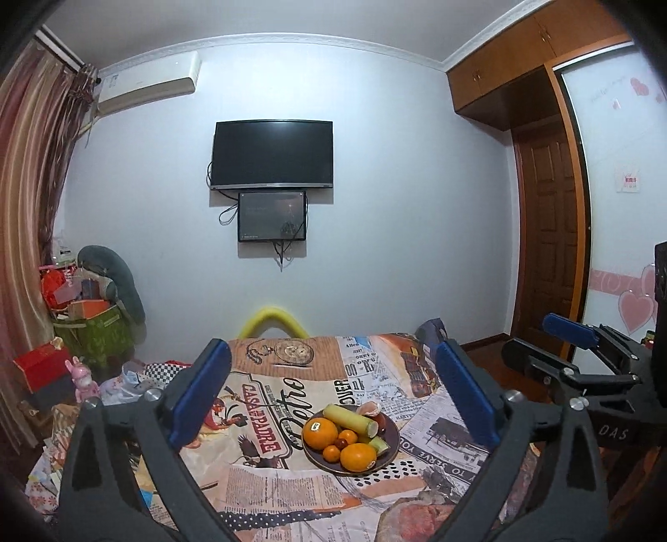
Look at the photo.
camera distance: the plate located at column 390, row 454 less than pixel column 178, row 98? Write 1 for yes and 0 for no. 1
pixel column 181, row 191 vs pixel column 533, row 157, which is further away pixel column 533, row 157
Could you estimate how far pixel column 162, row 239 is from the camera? about 1.30 m
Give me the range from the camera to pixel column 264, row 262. about 1.47 m
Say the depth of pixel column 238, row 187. about 1.32 m
